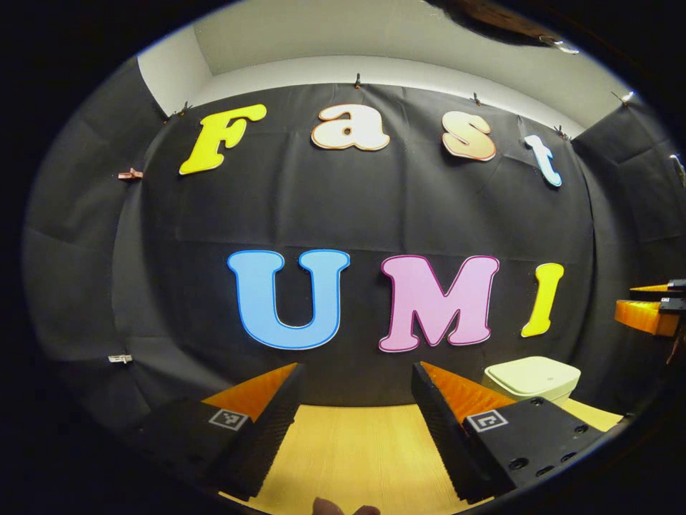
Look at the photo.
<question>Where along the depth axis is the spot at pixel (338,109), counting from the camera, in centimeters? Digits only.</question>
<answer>57.1</answer>
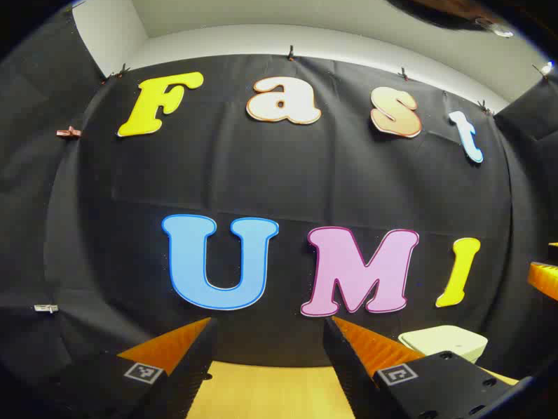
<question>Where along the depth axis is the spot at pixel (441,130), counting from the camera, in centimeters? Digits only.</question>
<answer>65.2</answer>
